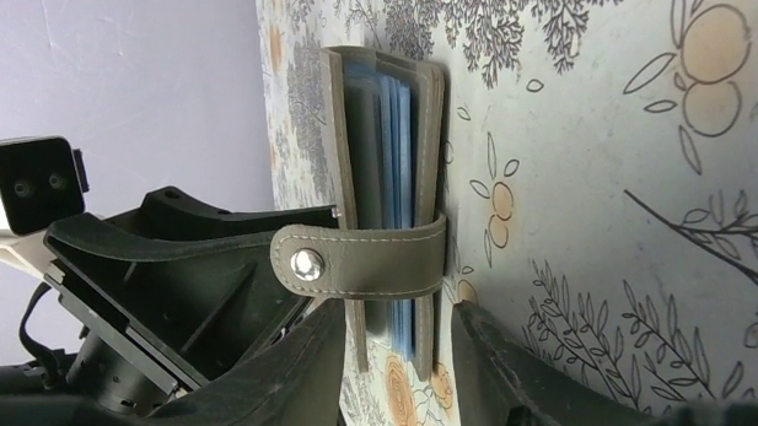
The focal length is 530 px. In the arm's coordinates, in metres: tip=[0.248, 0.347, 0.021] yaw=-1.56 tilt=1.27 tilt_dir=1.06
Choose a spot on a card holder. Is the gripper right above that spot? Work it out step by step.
Card holder: at (359, 264)
Where the gripper would land: (460, 300)
Gap right in the image: about -0.008 m
Gap up in the image: about 0.013 m
Image right, in the arm's axes = (cos(yaw), sin(yaw)) = (cos(-1.56), sin(-1.56)) = (0.011, -1.000)
Image up, in the arm's axes = (-sin(yaw), cos(yaw)) = (1.000, 0.011)
Move = gap right * image right + gap up * image up = -0.008 * (0.011, -1.000) + 0.013 * (1.000, 0.011) = (0.013, 0.008) m
New position = tip + move = (0.248, 0.347) + (0.013, 0.008) = (0.261, 0.355) m
Distance to move = sqrt(0.013^2 + 0.008^2) = 0.015 m
Lined up (within 0.02 m)? 0.015 < 0.02, so yes
